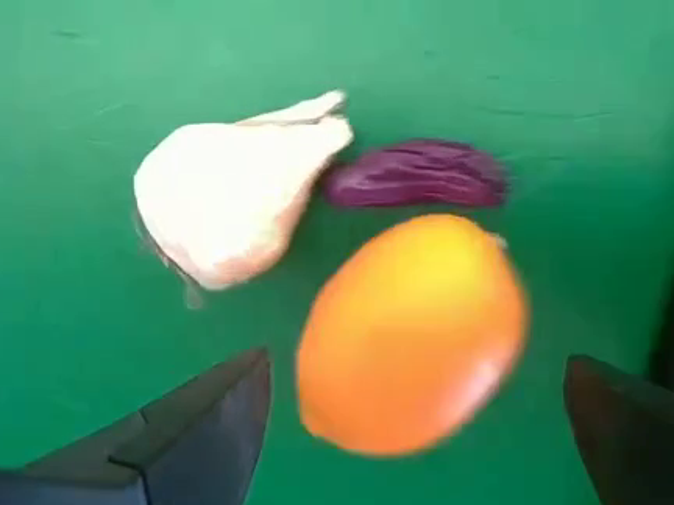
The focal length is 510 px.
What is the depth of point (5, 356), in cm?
17.7
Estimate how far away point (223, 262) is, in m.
0.14
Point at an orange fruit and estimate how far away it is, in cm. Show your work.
Position in the image: (414, 334)
Edges: (319, 436), (499, 241)
Size in pixels = √((499 - 319)² + (436 - 241)²) = 265 px
Physical size ≈ 7.0 cm
Depth = focal length × physical size / size in pixels = 510 × 7.0 / 265 = 13.5 cm
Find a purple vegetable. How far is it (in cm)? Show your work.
Position in the image: (428, 170)
Edges: (331, 173), (501, 171)
Size in pixels = √((501 - 331)² + (173 - 171)²) = 170 px
Physical size ≈ 5.1 cm
Depth = focal length × physical size / size in pixels = 510 × 5.1 / 170 = 15.3 cm
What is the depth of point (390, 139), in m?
0.16
